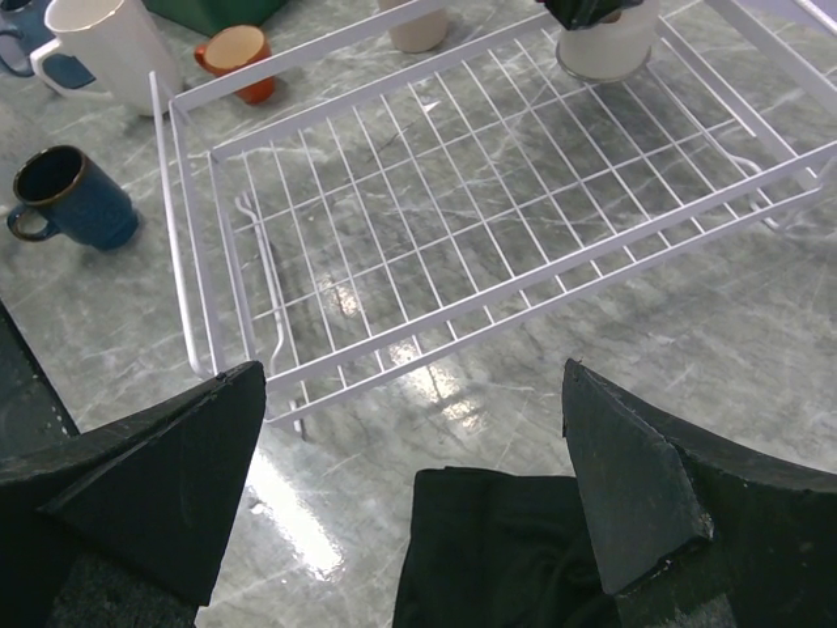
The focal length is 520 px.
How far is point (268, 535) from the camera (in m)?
0.35
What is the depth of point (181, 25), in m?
0.63
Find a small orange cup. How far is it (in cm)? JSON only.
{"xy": [239, 46], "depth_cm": 50.2}
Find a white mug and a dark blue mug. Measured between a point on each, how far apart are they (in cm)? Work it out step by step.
White mug: at (111, 35), depth: about 46.5 cm
Dark blue mug: at (59, 183), depth: about 45.2 cm
Offset across the image: about 14.4 cm
Depth offset = 46.5 - 45.2 = 1.3 cm
Straight-line distance = sqrt(offset across the image^2 + depth offset^2) = sqrt(14.4^2 + 1.3^2) = 14.5 cm
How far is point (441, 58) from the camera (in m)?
0.45
